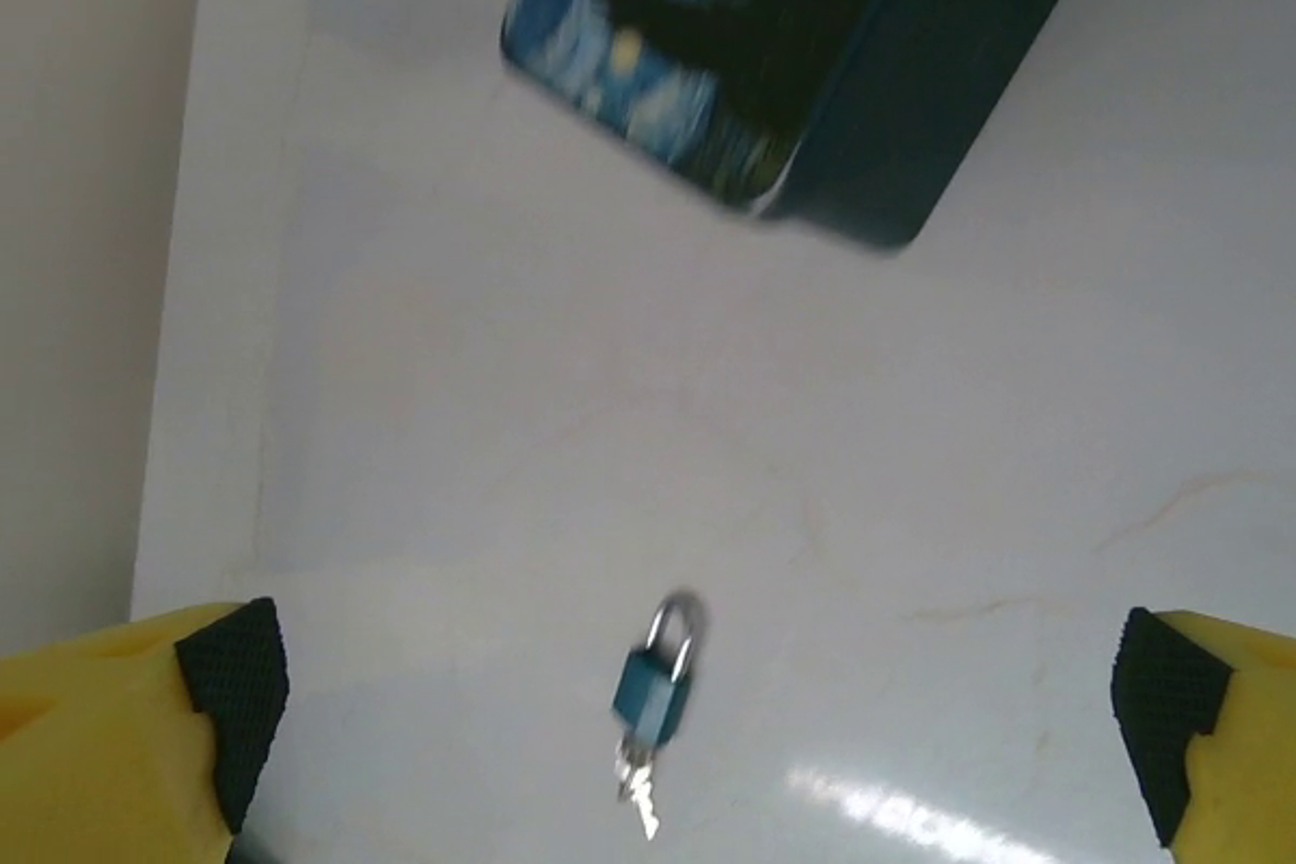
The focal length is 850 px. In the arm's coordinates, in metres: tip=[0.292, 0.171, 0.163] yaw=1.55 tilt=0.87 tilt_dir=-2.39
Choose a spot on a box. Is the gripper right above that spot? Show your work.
Box: at (811, 11)
Spot straight below the gripper: (1091, 534)
Gap right in the picture ≈ -0.034 m
Gap up in the picture ≈ 0.119 m
Picture right, in the arm's axes = (cos(yaw), sin(yaw)) = (cos(1.55), sin(1.55)) = (0.021, 1.000)
Picture up, in the arm's axes = (-sin(yaw), cos(yaw)) = (-1.000, 0.021)
Move = gap right · picture right + gap up · picture up = -0.034 · (0.021, 1.000) + 0.119 · (-1.000, 0.021) = (-0.120, -0.032) m
Target = tip + move = (0.292, 0.171) + (-0.120, -0.032) = (0.172, 0.139) m
Length of the move = √((-0.120)² + (-0.032)²) = 0.124 m
Lined up (within 0.02 m)? 0.124 ≥ 0.02, so no
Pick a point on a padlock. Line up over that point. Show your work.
Padlock: at (651, 681)
Spot straight below the gripper: (1091, 534)
Gap right in the picture ≈ -0.141 m
Gap up in the picture ≈ -0.058 m
Picture right, in the arm's axes = (cos(yaw), sin(yaw)) = (cos(1.55), sin(1.55)) = (0.021, 1.000)
Picture up, in the arm's axes = (-sin(yaw), cos(yaw)) = (-1.000, 0.021)
Move = gap right · picture right + gap up · picture up = -0.141 · (0.021, 1.000) + (-0.058) · (-1.000, 0.021) = (0.055, -0.142) m
Target = tip + move = (0.292, 0.171) + (0.055, -0.142) = (0.347, 0.029) m
Length of the move = √(0.055² + (-0.142)²) = 0.152 m
Lined up to begin with (within 0.02 m)? 0.152 ≥ 0.02, so no
